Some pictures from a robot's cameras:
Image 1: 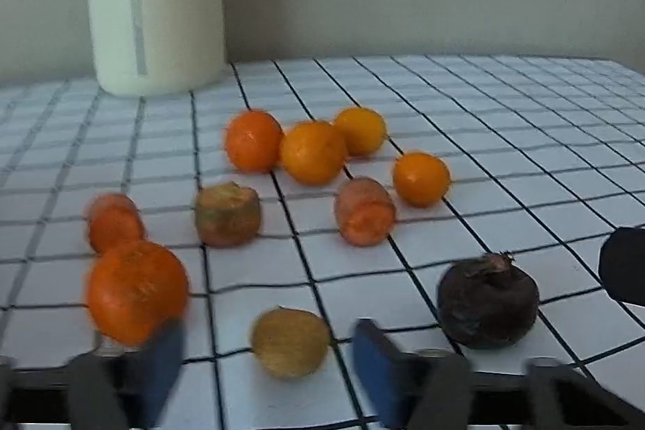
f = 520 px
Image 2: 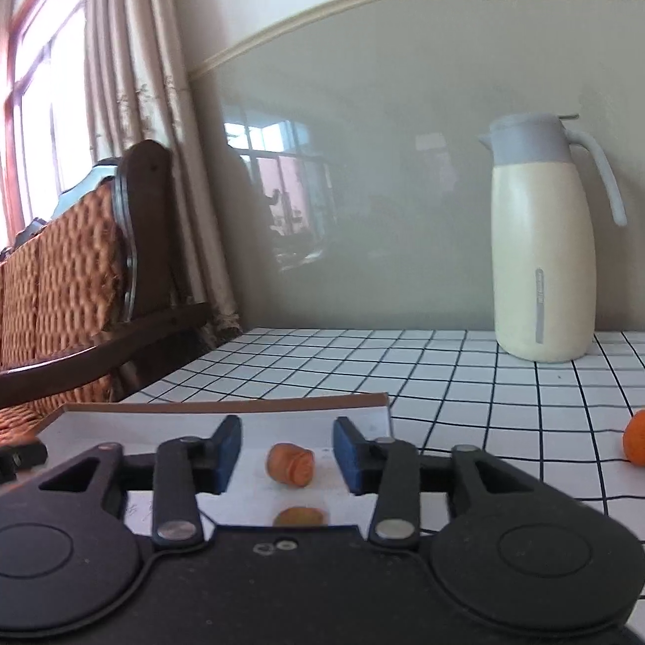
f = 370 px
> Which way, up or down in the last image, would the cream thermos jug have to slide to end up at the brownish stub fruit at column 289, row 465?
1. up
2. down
2.
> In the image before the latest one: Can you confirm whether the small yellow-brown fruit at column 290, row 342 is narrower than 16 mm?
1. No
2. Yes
1.
